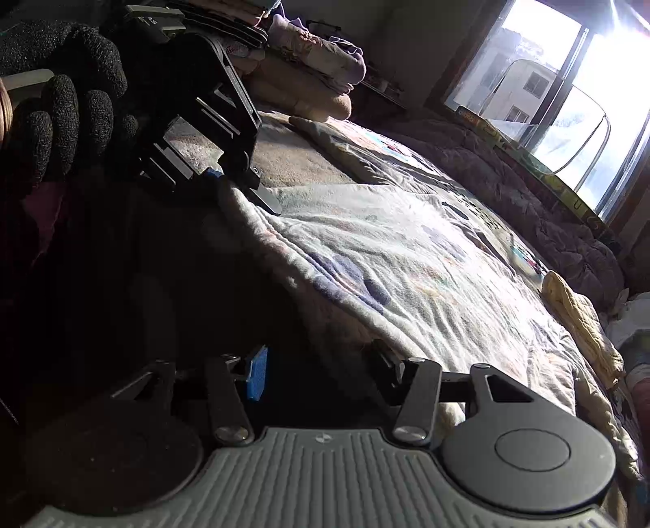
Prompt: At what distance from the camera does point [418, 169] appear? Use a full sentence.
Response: From the lens, point [418, 169] is about 86.2 cm away.

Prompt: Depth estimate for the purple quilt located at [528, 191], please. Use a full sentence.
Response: The purple quilt located at [528, 191] sits 139.2 cm from the camera.

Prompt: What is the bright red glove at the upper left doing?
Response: The glove is dark grey or black, not red; it's near a black gripper mechanism.

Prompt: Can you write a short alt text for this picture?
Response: A robot gripper's view of a pale printed cloth spread on a sunlit bed, with folded fabrics stacked behind it and a window at the upper right.

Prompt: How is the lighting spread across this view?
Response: Bright sunlight from the window overexposes the glass and lights part of the cloth, while the left side is in deep shadow.

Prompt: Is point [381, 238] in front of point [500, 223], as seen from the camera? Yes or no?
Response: yes

